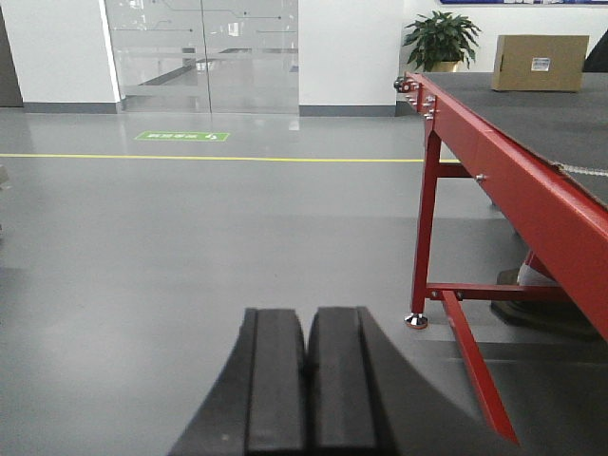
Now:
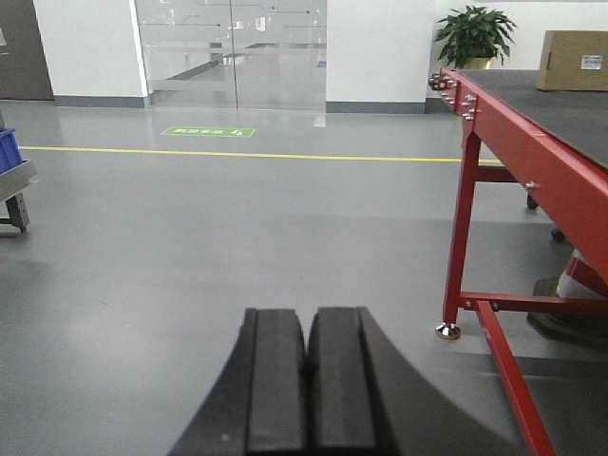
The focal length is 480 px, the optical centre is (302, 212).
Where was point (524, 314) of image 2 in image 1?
[487, 303]
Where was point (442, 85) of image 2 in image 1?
[406, 87]
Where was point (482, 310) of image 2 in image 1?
[447, 299]
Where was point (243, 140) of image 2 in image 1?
[218, 144]
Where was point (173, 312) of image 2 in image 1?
[149, 312]
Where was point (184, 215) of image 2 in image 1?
[159, 218]
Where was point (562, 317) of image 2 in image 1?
[522, 305]
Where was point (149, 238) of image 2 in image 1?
[124, 242]
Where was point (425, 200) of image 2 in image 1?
[395, 199]
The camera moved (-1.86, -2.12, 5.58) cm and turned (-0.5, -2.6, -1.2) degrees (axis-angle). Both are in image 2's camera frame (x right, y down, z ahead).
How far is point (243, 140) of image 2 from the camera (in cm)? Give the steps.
Same point in image 1: (218, 144)
Lens distortion: small
Corrected for the turn = (218, 144) rotated by (0.5, 2.6, 1.2) degrees = (242, 139)
Shift in x = 242 − 243 = -1 px, too small to triangulate
Depth by eye ≈ 361.0 cm
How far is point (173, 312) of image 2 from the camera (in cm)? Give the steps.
Same point in image 1: (149, 312)
Lens distortion: small
Corrected for the turn = (149, 312) rotated by (0.5, 2.6, 1.2) degrees = (171, 303)
Shift in y = 303 − 312 = -9 px, too small to triangulate
Depth by eye ≈ 165.4 cm
